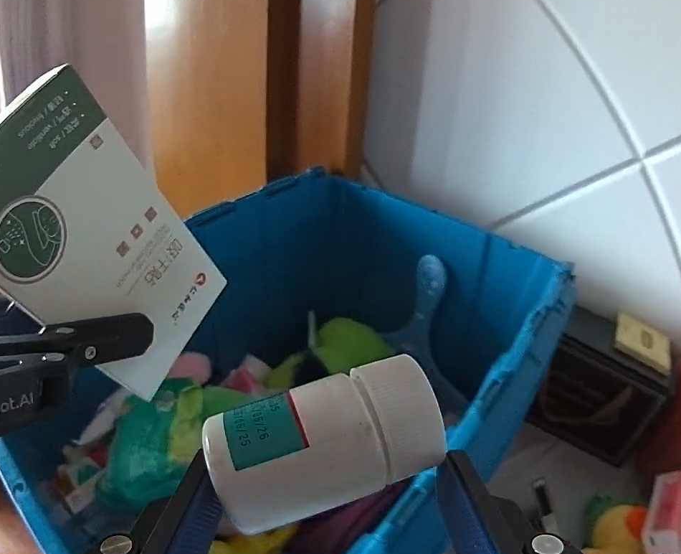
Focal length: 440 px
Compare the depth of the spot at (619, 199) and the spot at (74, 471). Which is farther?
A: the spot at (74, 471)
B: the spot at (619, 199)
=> B
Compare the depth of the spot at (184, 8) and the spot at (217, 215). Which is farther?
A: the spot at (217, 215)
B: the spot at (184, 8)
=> B
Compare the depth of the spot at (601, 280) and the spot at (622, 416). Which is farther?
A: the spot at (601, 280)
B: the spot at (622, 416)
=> A
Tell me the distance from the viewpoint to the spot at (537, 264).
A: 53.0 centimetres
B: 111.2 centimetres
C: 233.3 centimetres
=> A
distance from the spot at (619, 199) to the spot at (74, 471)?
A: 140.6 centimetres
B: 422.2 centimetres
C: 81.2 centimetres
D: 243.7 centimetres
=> C
